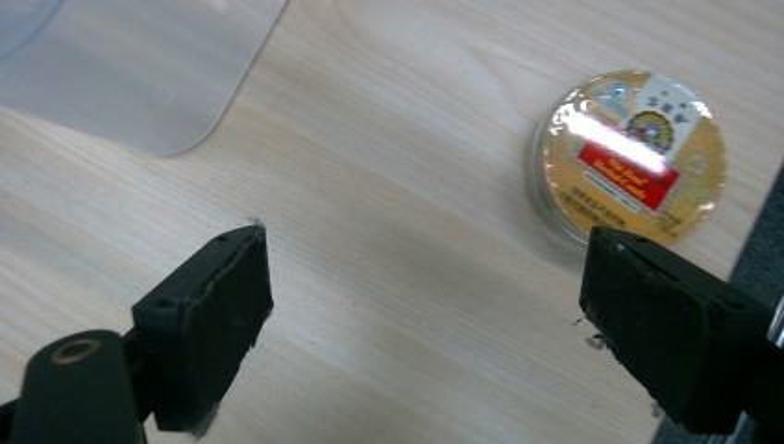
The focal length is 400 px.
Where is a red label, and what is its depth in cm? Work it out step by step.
Pixel: (646, 178)
Opposite edges: (597, 142), (669, 192)
Size in the image = √((669 - 597)² + (192 - 142)²) = 88 px
True size ≈ 3.3 cm
Depth = focal length × true size / size in the image = 400 × 3.3 / 88 = 15.0 cm
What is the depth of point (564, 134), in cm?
15.3
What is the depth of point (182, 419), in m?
0.066
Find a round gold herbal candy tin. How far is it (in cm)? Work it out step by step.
Pixel: (629, 145)
Opposite edges: (535, 157), (723, 157)
Size in the image = 723 - 535 = 188 px
True size ≈ 7.1 cm
Depth = focal length × true size / size in the image = 400 × 7.1 / 188 = 15.1 cm
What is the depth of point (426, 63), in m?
0.178
